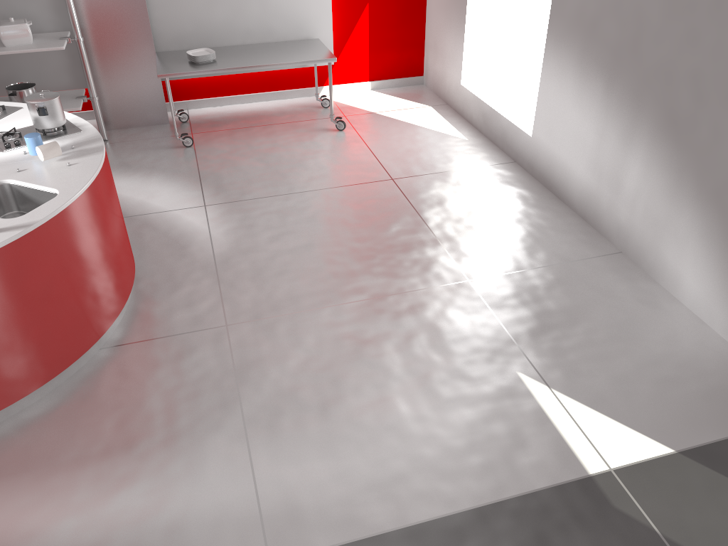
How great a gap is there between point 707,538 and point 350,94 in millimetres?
5494

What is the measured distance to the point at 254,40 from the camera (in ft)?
19.9

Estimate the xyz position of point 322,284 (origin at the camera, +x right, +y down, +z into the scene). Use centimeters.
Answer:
(-26, 7, 392)

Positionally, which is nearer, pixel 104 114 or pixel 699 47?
pixel 699 47

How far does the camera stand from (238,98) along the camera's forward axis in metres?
6.61

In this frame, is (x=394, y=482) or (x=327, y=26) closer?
(x=394, y=482)

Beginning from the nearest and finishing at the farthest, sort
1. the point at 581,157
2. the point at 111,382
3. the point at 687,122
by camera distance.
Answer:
the point at 111,382, the point at 687,122, the point at 581,157

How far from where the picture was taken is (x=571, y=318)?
11.9ft

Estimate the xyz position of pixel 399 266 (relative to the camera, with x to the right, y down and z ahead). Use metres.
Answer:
(0.23, -0.04, 4.08)

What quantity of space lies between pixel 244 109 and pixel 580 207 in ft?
11.9

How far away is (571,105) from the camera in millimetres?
4462

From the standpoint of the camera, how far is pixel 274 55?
569 centimetres

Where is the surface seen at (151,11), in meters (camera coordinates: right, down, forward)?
(-1.91, -2.36, 5.68)

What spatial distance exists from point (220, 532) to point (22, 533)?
2.61 ft

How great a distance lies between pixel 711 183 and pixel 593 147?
3.45 feet

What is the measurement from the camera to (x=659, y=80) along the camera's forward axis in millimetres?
3601

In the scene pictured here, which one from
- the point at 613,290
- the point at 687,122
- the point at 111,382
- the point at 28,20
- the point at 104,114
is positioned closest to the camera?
the point at 111,382

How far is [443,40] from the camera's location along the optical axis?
6396 mm

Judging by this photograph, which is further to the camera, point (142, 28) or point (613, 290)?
point (142, 28)

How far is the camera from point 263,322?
11.9 feet

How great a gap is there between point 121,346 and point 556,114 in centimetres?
339

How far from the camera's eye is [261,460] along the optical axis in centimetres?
281

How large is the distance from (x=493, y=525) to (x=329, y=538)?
0.66m
